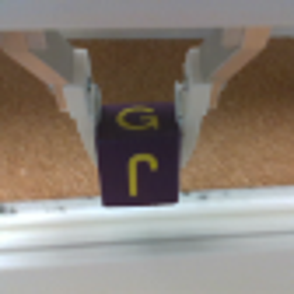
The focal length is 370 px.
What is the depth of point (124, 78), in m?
0.395
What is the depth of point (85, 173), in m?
0.265
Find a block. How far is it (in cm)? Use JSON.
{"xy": [138, 145], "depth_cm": 15.4}
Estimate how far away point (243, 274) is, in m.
0.226
